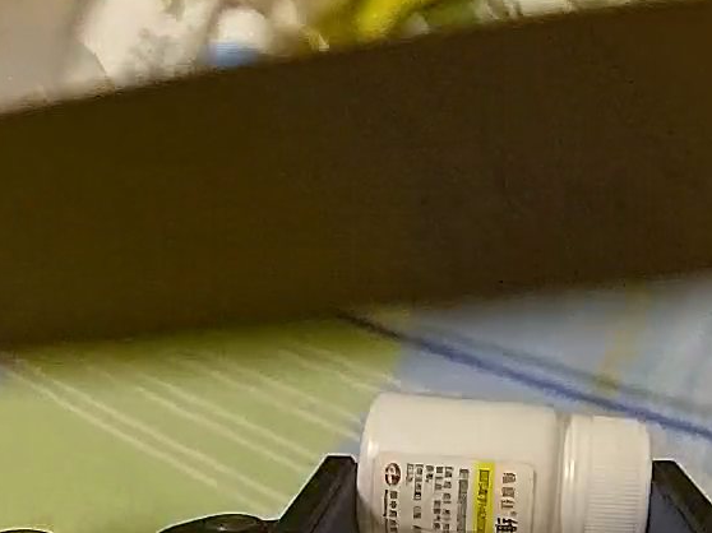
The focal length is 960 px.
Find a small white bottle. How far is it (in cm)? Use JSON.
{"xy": [456, 478], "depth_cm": 13.2}
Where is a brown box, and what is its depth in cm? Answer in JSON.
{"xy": [613, 139], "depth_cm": 26.0}
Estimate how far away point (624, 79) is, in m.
0.242
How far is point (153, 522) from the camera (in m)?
0.286
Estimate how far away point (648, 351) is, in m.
0.295
